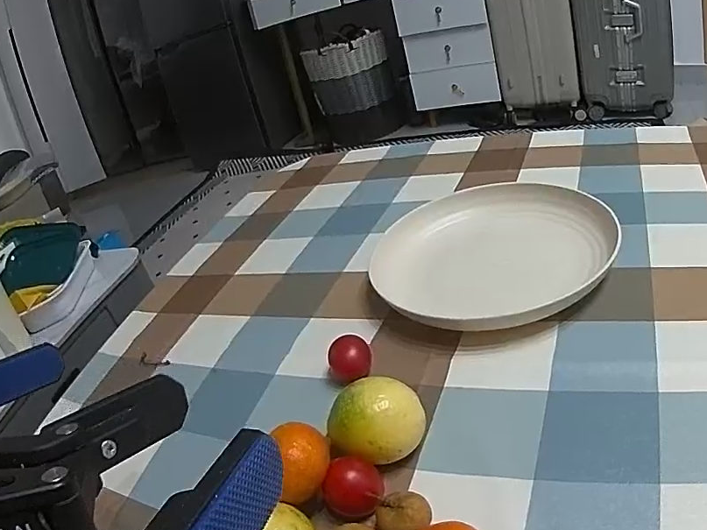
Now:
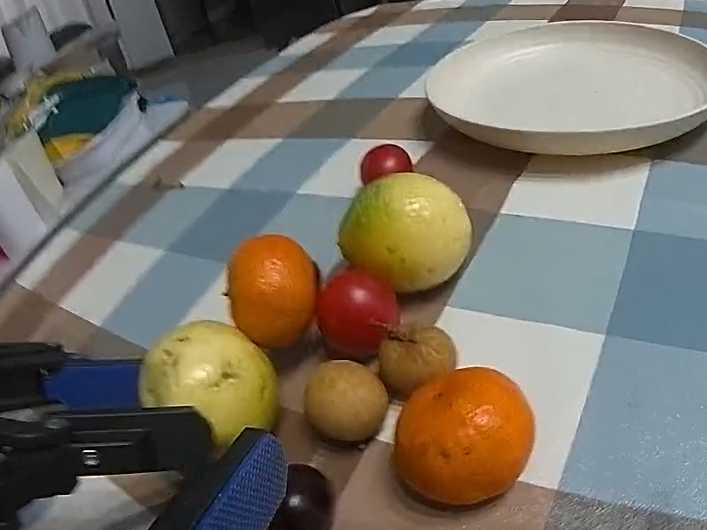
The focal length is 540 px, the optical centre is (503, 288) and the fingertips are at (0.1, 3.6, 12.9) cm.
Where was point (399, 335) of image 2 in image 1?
[389, 504]
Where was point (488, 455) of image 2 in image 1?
out of view
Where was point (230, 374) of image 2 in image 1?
out of view
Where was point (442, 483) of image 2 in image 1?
out of view
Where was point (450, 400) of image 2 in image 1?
out of view
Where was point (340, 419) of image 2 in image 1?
out of view
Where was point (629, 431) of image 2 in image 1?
out of view
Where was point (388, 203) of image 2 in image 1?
[363, 409]
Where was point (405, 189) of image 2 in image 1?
[373, 394]
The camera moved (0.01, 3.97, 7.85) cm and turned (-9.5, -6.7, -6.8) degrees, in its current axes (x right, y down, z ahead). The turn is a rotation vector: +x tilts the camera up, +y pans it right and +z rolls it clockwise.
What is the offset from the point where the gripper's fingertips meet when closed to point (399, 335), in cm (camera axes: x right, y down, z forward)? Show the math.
In image 1: (389, 504)
Lens distortion: too large to triangulate
Depth ≈ 17.6 cm
Right of the camera = (x − centre x) × depth ÷ focal length = (399 − 503) × 17.6 ÷ 540 = -3.4 cm
Down from the camera = (y − centre y) × depth ÷ focal length = (335 − 288) × 17.6 ÷ 540 = 1.5 cm
Offset = (right, down, depth) − fingertips = (-3.4, 1.5, 17.6) − (0.1, 3.6, 12.9) = (-3.5, -2.1, 4.7) cm
Would the fingertips close on that exact spot? no
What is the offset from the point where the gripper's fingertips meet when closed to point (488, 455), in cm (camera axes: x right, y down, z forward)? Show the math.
In image 1: out of view, so can't triangulate
Depth ≈ 13.7 cm
Right of the camera ≈ -0.4 cm
Down from the camera ≈ 4.4 cm
Offset = (right, down, depth) − fingertips = (-0.4, 4.4, 13.7) − (0.1, 3.6, 12.9) = (-0.5, 0.8, 0.8) cm
Would the fingertips close on that exact spot? maybe
